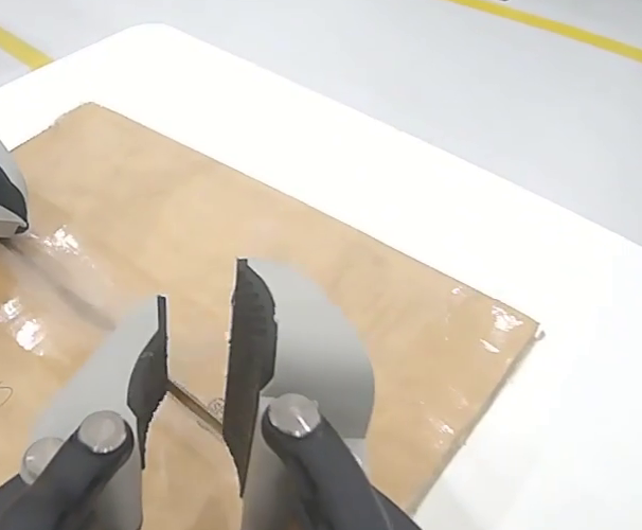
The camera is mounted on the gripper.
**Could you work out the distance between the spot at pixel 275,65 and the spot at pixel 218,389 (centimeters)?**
188 centimeters

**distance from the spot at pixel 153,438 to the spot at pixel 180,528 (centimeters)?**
4 centimeters

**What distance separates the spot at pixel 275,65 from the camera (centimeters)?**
190 centimeters

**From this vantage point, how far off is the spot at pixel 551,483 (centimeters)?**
35 centimeters

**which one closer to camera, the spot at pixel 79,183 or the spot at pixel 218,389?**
the spot at pixel 218,389

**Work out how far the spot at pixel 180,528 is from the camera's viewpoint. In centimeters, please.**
16 centimeters

